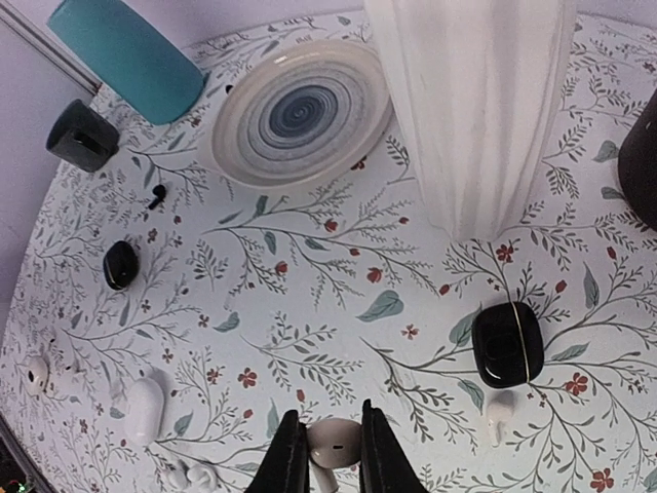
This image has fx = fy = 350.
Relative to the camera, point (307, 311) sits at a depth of 26.4 cm.
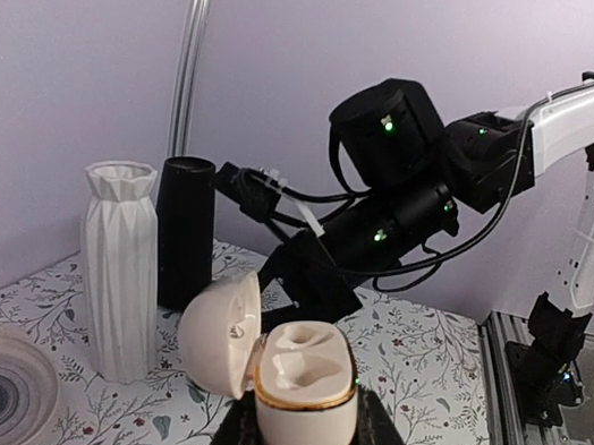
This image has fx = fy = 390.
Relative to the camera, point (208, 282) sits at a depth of 56.0 cm.
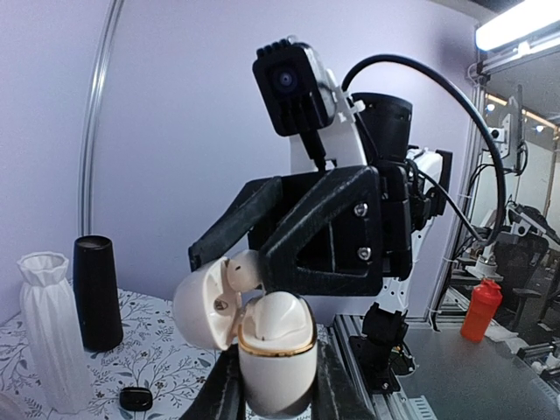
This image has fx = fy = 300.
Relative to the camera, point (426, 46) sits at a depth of 65.3 cm.
